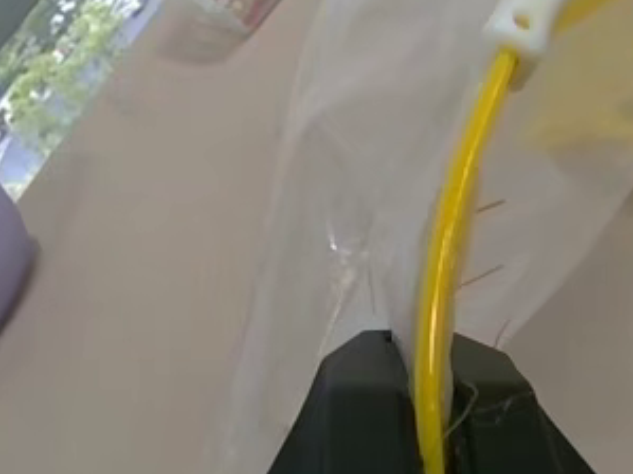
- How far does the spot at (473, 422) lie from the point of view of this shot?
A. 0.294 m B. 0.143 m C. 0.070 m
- C
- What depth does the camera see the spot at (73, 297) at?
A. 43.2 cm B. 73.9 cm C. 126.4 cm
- A
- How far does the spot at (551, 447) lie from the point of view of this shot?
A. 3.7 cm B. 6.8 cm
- B
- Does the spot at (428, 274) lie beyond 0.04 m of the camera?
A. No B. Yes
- B
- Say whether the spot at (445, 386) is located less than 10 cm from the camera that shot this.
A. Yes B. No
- A
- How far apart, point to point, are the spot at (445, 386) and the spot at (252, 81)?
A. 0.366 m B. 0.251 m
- A
